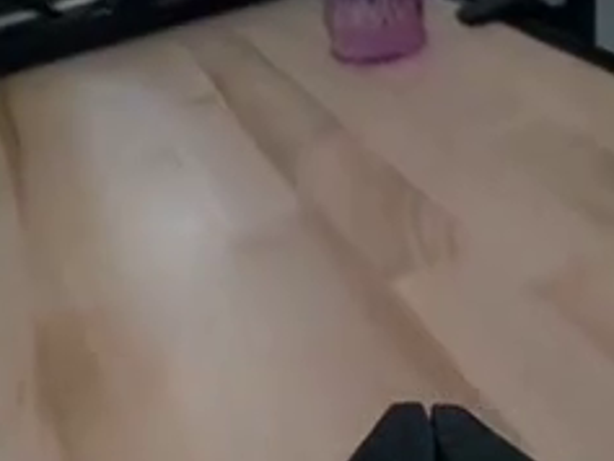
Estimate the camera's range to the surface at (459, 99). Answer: Depth: 48.6 cm.
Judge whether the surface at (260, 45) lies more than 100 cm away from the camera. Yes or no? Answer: No
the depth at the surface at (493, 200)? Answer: I'd estimate 38.3 cm.
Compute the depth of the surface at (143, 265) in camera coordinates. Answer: It's 39.6 cm away.
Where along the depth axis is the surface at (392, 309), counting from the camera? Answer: 32.8 cm.
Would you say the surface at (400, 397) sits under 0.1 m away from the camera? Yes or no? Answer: No
